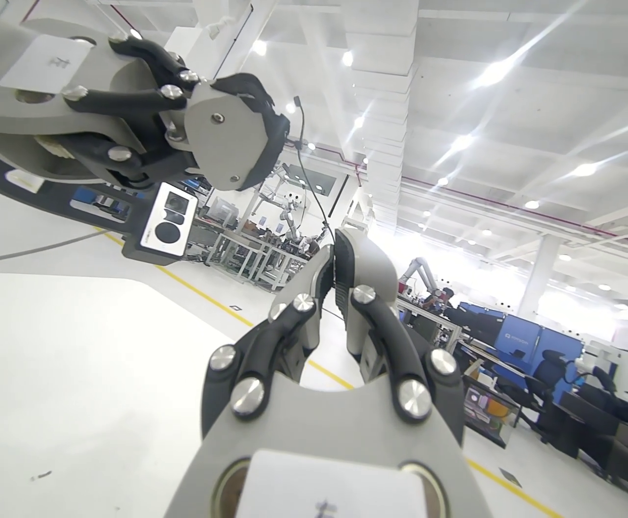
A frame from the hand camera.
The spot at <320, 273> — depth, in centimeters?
10.0 cm, roughly.
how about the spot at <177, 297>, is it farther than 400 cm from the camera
no
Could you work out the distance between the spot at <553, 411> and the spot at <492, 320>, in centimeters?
Close to 147.1 cm.
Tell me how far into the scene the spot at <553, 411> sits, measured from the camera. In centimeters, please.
About 278.5 cm from the camera.
